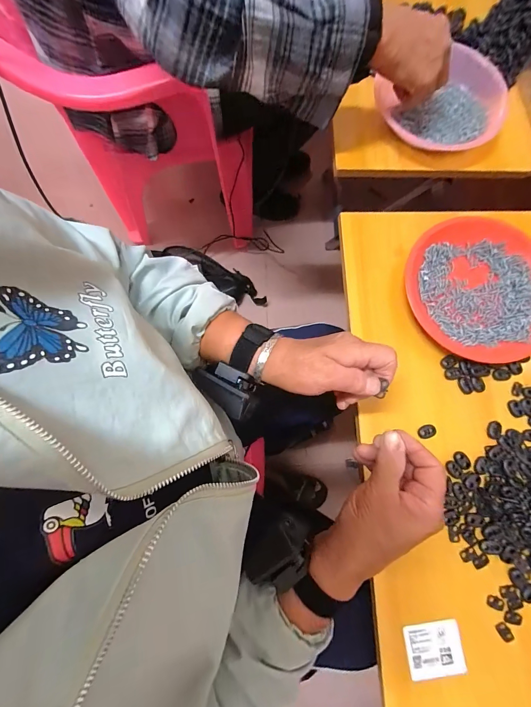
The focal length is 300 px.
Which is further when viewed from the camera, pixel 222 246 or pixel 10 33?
pixel 222 246

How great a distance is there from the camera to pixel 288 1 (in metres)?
0.300

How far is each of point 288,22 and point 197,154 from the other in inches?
17.28

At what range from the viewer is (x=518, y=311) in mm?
390

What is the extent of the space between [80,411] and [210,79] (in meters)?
0.380

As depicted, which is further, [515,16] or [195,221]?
[195,221]

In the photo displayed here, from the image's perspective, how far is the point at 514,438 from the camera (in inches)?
14.35

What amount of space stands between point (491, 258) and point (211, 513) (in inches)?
18.26

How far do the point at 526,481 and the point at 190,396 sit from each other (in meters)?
0.398

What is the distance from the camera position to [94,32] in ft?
1.451

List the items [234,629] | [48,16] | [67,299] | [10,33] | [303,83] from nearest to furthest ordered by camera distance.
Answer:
[67,299]
[234,629]
[303,83]
[48,16]
[10,33]

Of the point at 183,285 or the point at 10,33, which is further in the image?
the point at 10,33

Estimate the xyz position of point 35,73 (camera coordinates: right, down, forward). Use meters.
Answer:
(-0.347, -0.424, 0.456)

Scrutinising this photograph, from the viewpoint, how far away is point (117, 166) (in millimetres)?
746

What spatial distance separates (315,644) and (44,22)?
2.732 ft

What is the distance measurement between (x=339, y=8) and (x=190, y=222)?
835mm

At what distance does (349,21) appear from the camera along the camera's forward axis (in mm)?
318

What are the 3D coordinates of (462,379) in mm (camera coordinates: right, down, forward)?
(248, 33, 380)

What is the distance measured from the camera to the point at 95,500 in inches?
6.71

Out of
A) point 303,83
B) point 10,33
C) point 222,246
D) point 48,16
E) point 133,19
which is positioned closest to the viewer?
point 133,19

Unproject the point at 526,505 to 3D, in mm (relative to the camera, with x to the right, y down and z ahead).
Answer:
(295, 172, 342)

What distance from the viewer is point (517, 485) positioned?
0.349 meters

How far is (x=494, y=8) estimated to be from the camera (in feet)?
1.671
